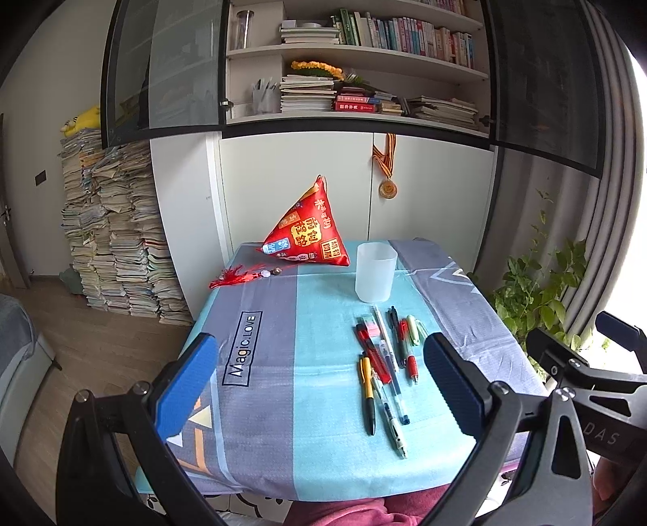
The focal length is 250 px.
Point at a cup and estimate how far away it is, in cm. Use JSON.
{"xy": [369, 271], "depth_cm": 43.6}
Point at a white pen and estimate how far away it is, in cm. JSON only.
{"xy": [394, 426], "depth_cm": 24.1}
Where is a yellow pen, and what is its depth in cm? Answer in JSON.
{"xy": [364, 364], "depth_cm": 33.0}
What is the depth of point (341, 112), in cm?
71.0
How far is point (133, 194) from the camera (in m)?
0.786
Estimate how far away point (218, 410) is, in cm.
25.9
